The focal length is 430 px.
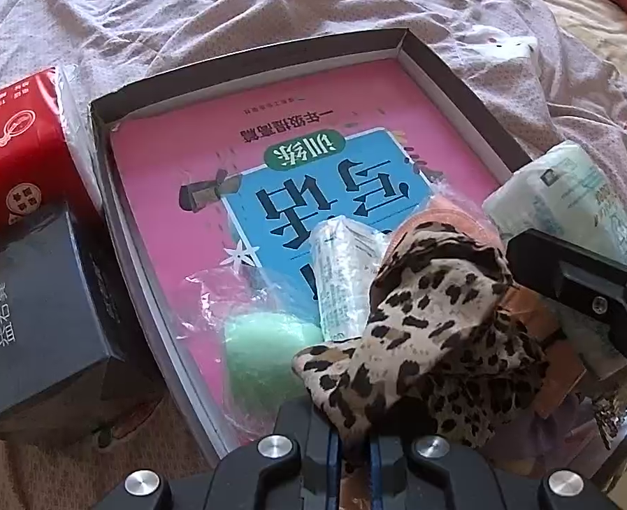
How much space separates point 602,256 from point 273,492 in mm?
112

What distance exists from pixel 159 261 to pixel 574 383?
0.622 ft

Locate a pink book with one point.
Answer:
(235,154)

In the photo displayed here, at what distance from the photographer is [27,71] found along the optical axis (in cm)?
26.3

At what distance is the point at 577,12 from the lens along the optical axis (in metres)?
0.449

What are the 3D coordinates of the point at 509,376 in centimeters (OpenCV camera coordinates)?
(5.3, 3.4, 10.6)

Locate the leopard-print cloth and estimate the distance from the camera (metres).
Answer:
(430, 322), 0.088 metres

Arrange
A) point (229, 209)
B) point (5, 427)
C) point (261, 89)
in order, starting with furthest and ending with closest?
point (261, 89), point (229, 209), point (5, 427)

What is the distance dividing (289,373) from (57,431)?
0.350 ft

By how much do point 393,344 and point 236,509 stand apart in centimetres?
4.6

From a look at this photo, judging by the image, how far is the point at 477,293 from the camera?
3.47 inches

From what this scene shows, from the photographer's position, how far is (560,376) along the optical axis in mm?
131

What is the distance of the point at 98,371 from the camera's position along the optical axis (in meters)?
0.130

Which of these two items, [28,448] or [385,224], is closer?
[28,448]

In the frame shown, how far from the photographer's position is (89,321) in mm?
132

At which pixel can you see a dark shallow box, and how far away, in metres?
(451, 78), 0.262 metres

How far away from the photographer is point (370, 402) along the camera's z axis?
83mm

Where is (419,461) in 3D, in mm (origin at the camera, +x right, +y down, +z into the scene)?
(19, 38, 71)

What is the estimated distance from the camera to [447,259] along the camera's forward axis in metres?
0.096

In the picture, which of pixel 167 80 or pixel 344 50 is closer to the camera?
pixel 167 80
